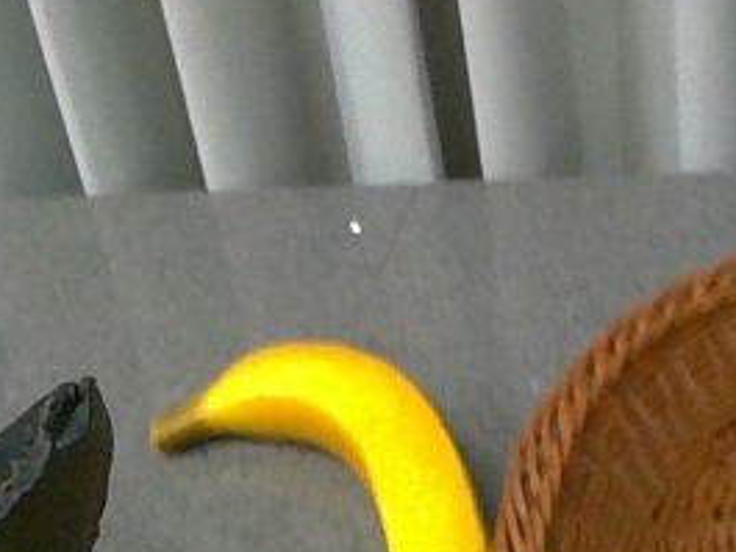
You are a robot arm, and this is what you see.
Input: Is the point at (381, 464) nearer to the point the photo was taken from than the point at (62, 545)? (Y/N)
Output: N.
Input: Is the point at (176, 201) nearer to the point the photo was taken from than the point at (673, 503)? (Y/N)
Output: N.
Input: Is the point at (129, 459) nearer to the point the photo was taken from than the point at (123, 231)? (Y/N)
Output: Y.
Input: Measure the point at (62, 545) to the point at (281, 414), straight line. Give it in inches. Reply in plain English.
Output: Roughly 13.7 in.
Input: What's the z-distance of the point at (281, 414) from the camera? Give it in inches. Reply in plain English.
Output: The camera is 17.3 in from the point at (281, 414).
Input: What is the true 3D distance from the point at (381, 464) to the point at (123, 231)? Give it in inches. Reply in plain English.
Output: Around 12.0 in, point to point.
